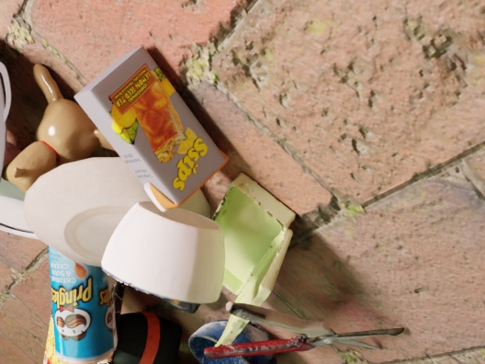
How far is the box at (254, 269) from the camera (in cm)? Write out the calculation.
Opposite edges: (272, 195), (217, 344)
Actual size parallel to the image plane: about 15.4 cm
Apparent size = sqrt((272 - 217)^2 + (344 - 195)^2) = 159 px
Focal length: about 840 px
Depth = focal length * actual size / apparent size = 840 * 15.4 / 159 = 81.4 cm
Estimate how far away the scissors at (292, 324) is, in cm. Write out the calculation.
Opposite edges: (205, 348), (377, 347)
Actual size parallel to the image plane: about 16.0 cm
Apparent size = sqrt((377 - 205)^2 + (348 - 347)^2) = 172 px
Depth = focal length * actual size / apparent size = 840 * 16.0 / 172 = 78.1 cm
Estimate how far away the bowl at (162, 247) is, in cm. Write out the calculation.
Opposite edges: (109, 238), (224, 274)
Actual size parallel to the image plane: about 11.0 cm
Apparent size = sqrt((224 - 109)^2 + (274 - 238)^2) = 121 px
Depth = focal length * actual size / apparent size = 840 * 11.0 / 121 = 76.4 cm
